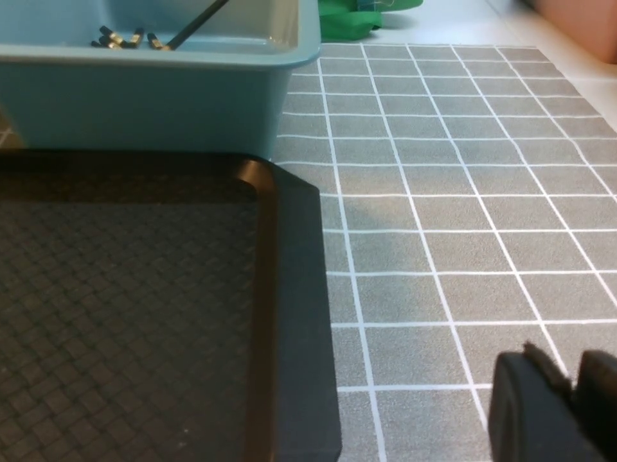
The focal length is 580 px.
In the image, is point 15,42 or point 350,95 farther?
point 350,95

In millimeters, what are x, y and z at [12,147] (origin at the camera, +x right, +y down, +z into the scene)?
(-214, -61, 438)

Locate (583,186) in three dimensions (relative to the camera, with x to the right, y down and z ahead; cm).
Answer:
(20.8, -3.4, 43.4)

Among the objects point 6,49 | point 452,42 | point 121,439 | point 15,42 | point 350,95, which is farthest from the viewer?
point 452,42

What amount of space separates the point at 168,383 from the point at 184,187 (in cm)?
16.7

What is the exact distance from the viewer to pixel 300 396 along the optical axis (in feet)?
0.80

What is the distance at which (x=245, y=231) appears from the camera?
1.224 ft

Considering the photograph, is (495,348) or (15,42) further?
(15,42)

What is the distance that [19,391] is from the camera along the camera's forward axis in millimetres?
276

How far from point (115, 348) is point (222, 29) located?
1.381ft

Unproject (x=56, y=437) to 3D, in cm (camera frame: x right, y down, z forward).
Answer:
(-10.8, 9.0, 25.7)

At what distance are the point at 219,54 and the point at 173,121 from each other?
0.06m

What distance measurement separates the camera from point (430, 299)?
1.109 ft

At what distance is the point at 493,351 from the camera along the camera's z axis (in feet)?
1.00

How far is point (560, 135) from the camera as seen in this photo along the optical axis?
497 millimetres

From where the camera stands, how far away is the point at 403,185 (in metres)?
0.43

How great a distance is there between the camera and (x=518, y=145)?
480 mm

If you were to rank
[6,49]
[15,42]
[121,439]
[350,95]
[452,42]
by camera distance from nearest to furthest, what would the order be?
[121,439] → [6,49] → [15,42] → [350,95] → [452,42]

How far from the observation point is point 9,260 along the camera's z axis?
34.7 cm

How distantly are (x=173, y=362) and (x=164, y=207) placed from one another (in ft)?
0.43

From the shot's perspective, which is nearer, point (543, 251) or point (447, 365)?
point (447, 365)

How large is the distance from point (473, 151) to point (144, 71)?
0.845 ft

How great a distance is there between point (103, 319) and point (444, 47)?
1.620ft
